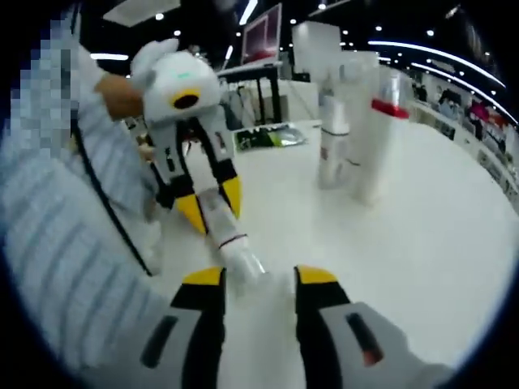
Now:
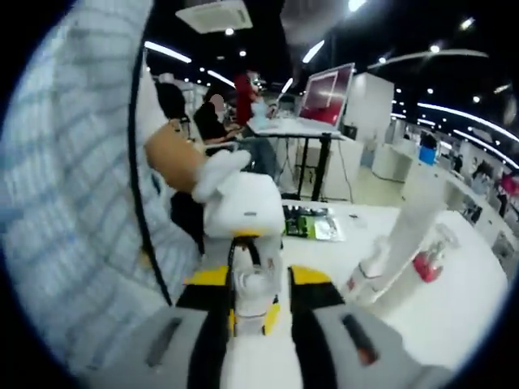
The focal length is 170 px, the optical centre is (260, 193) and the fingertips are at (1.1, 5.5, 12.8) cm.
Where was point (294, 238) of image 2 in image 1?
[260, 149]
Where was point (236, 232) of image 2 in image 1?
[174, 100]
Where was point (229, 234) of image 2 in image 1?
[168, 110]
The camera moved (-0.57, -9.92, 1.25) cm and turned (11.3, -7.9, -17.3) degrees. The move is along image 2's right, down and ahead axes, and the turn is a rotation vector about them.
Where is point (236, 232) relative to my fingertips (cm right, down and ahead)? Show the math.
In image 1: (174, 100)
Lens distortion: too large to triangulate
Depth by eye ≈ 13.3 cm
Right of the camera ≈ -1.9 cm
Down from the camera ≈ 3.2 cm
Offset = (right, down, depth) - fingertips = (-1.9, 3.2, 13.3) - (1.1, 5.5, 12.8) = (-3.0, -2.3, 0.5) cm
Would closing now pinch that exact spot? no
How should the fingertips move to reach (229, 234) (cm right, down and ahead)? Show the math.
In image 1: (168, 110)
Lens distortion: too large to triangulate
Depth by eye ≈ 13.8 cm
Right of the camera ≈ -2.6 cm
Down from the camera ≈ 3.5 cm
Offset = (right, down, depth) - fingertips = (-2.6, 3.5, 13.8) - (1.1, 5.5, 12.8) = (-3.7, -2.0, 1.0) cm
Would closing now pinch that exact spot? no
